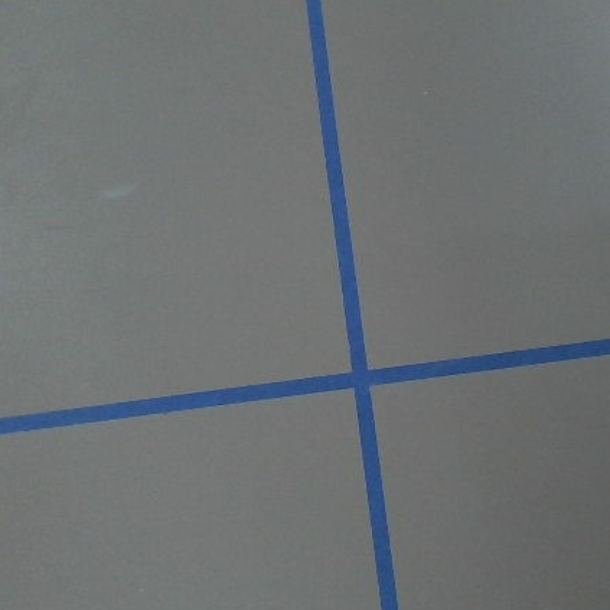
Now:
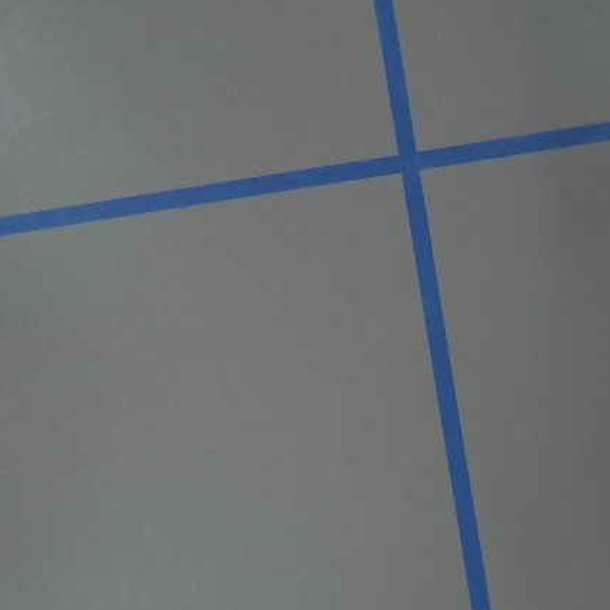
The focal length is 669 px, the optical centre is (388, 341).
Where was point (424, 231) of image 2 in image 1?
[372, 439]
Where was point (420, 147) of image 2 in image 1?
[371, 366]
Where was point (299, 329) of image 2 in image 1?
[258, 524]
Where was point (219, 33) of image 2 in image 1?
[204, 265]
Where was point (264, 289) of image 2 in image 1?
[229, 487]
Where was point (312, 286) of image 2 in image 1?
[271, 485]
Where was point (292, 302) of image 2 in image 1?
[253, 499]
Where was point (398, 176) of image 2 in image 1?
[351, 391]
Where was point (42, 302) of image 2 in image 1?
[31, 493]
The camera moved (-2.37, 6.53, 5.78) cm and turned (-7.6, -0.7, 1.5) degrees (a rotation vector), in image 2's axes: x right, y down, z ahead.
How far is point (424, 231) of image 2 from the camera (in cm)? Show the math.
Match in image 1: (372, 439)
Lens distortion: small
Corrected for the turn = (372, 439) rotated by (7.6, 0.7, -1.5) degrees = (382, 350)
Parallax in y = 350 - 231 = 119 px
Pixels from centre = 350 - 341 = 9 px
Depth = (focal length * move down - pixels from centre * move ahead) / parallax = (669 * 6.53 - 9 * 5.78) / 119 = (4368.57 - 52.02) / 119 = 4316.55 / 119 = 36.3 cm
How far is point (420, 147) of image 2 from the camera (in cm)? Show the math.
Match in image 1: (371, 366)
Lens distortion: small
Corrected for the turn = (371, 366) rotated by (7.6, 0.7, -1.5) degrees = (379, 277)
Parallax in y = 277 - 147 = 130 px
Pixels from centre = 277 - 341 = -64 px
Depth = (focal length * move down - pixels from centre * move ahead) / parallax = (669 * 6.53 - (-64) * 5.78) / 130 = (4368.57 - (-369.92)) / 130 = 4738.49 / 130 = 36.4 cm
